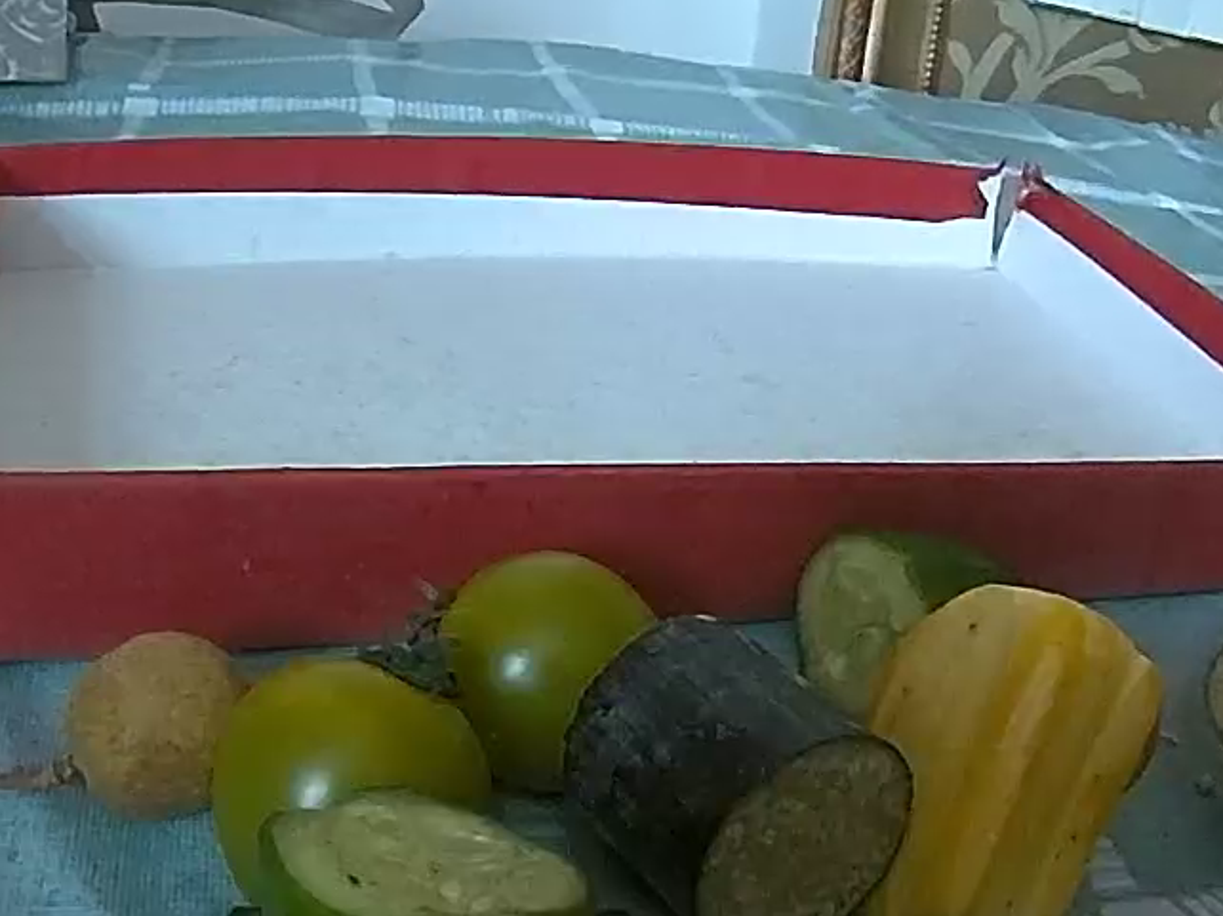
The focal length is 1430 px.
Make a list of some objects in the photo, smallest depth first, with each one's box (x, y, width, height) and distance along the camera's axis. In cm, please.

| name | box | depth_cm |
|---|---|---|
| green tomato | [211, 659, 280, 242] | 16.8 |
| green tomato | [440, 550, 213, 242] | 19.0 |

